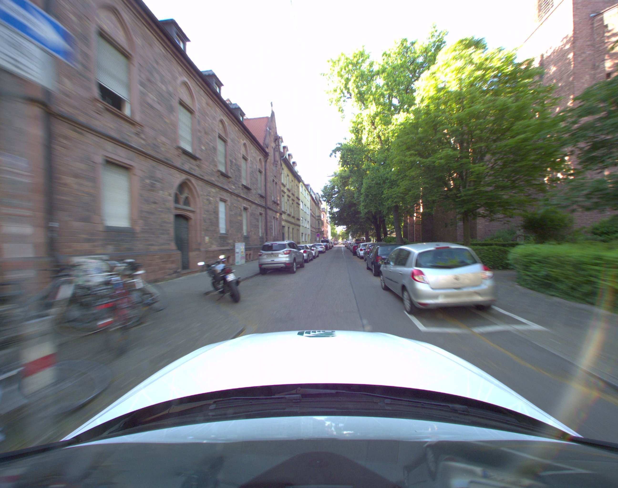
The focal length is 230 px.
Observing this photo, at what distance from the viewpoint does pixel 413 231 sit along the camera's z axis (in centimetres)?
5618

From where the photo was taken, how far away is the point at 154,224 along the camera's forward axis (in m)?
8.56

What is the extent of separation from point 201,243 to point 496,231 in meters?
26.2

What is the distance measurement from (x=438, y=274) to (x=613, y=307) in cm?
336

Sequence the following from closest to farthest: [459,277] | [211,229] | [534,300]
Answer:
[459,277] → [534,300] → [211,229]

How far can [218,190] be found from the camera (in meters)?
13.1

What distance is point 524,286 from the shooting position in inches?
261

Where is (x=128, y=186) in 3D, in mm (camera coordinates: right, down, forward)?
(-6184, -1849, 7745)

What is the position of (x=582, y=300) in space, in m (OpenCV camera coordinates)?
(5.82, 1.24, 5.01)

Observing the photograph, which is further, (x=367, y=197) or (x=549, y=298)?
(x=367, y=197)

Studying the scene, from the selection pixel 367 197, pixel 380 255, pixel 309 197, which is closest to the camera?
pixel 380 255

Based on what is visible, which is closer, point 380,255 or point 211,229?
point 380,255

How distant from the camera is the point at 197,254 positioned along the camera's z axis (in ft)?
36.8

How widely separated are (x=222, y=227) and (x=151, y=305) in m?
9.92

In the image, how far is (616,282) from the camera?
13.9 feet

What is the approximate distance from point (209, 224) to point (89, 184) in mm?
5898

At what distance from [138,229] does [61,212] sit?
7.09 feet

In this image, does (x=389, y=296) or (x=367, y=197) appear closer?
(x=389, y=296)

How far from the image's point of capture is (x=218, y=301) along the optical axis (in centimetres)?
663

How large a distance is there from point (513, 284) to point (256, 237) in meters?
16.0

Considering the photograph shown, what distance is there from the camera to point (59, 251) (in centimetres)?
559

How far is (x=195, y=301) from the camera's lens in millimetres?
6270

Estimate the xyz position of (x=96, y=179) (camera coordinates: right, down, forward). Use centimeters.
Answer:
(-613, -177, 653)
